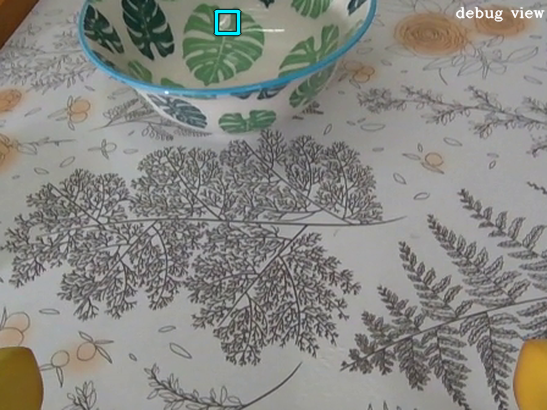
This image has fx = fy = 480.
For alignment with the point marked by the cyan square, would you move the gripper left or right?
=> left
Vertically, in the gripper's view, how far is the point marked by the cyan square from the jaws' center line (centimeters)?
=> up: 4.5
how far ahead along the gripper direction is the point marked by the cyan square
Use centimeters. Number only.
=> 19.2
